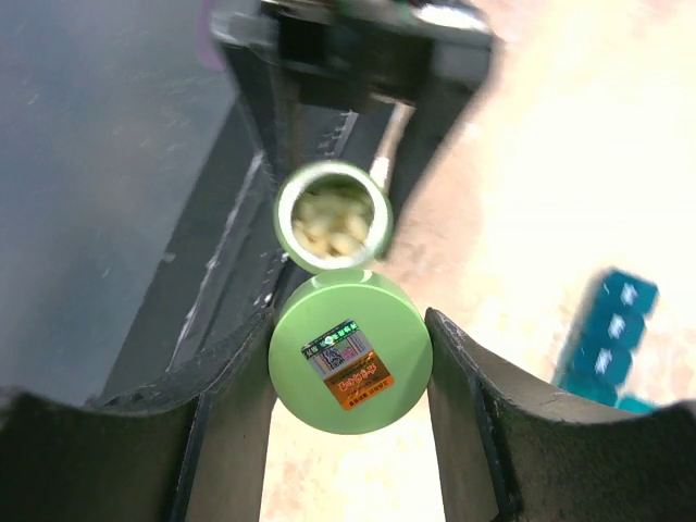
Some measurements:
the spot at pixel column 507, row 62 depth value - 385 mm.
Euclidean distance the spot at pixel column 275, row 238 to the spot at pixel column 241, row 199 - 49 mm.
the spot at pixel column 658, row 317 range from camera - 342 mm.
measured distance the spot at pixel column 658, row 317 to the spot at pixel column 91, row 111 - 553 mm.
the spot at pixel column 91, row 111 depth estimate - 425 mm.
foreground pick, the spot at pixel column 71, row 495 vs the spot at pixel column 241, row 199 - The spot at pixel column 71, row 495.
